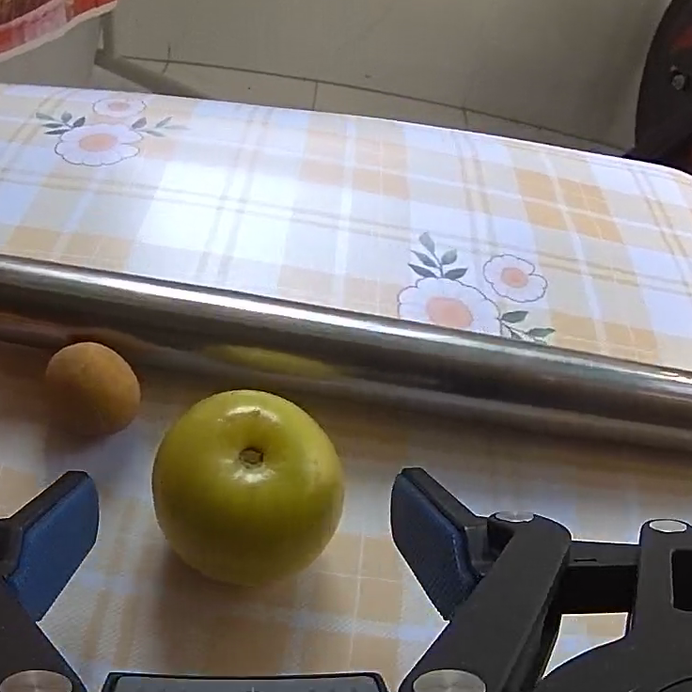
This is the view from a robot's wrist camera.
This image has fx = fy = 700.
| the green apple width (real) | 1.8 inches |
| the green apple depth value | 6.1 inches |
